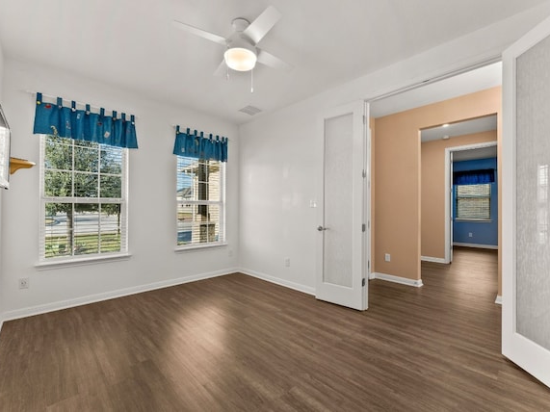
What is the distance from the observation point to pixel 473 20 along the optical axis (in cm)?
237

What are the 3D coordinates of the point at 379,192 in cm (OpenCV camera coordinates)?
(187, -25, 495)

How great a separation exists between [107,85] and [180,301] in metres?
2.95

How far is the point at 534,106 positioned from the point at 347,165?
69.0 inches

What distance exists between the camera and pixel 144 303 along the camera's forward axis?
3450 mm

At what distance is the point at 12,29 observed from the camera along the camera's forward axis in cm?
249

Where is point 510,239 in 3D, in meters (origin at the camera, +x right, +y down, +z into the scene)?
(1.86, 0.26, 2.20)

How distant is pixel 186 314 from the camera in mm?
3129

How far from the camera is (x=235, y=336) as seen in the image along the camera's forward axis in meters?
2.60

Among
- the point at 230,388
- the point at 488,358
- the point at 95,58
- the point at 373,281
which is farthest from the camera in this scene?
the point at 373,281

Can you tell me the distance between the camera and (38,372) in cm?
202

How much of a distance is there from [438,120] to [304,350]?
3.93 metres

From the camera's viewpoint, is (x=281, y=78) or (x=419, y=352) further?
(x=281, y=78)

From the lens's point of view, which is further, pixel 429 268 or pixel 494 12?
pixel 429 268

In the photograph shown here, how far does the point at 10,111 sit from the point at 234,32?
2575 mm

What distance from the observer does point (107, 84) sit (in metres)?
3.58

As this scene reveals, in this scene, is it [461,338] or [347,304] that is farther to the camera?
[347,304]

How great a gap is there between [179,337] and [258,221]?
252 cm

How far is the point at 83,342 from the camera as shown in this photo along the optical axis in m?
2.47

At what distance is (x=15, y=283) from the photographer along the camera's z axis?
9.80 feet

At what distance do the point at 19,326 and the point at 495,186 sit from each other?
10.8 meters

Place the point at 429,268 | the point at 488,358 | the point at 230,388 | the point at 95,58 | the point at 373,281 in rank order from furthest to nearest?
the point at 429,268, the point at 373,281, the point at 95,58, the point at 488,358, the point at 230,388

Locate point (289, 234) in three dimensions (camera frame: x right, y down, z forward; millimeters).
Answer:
(226, 444, 4328)
